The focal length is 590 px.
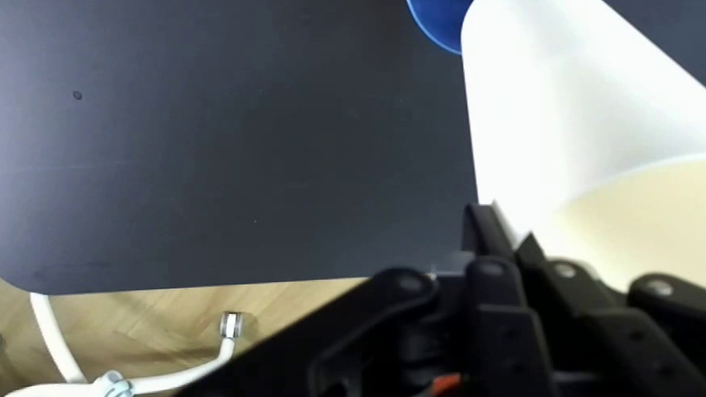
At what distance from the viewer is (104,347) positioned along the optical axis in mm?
1710

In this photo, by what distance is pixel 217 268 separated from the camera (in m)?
0.597

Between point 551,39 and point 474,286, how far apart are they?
100 mm

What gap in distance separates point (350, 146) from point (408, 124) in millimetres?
55

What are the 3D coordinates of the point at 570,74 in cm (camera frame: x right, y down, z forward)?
(6.2, -3.5, 16.3)

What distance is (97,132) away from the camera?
511 mm

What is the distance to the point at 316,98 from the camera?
499 mm

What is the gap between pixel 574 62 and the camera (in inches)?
6.58

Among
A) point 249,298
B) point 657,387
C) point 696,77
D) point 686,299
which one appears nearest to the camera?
point 657,387

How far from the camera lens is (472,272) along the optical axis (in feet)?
0.414

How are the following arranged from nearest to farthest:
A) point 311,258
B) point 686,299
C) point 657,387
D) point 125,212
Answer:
point 657,387
point 686,299
point 125,212
point 311,258

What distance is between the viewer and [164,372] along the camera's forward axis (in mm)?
1772

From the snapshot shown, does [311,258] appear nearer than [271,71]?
No

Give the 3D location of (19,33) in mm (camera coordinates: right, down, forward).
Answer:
(-255, -128, 464)

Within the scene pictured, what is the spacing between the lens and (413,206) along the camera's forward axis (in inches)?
22.21

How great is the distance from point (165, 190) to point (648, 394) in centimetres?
51.0

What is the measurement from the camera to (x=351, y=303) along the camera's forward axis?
11.5 centimetres

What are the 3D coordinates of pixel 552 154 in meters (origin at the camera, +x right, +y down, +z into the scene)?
(0.051, -0.011, 0.146)

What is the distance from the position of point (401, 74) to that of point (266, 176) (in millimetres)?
154

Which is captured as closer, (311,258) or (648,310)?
(648,310)

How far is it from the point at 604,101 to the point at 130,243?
51.4cm

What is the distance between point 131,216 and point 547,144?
48.4 centimetres

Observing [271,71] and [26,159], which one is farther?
[26,159]
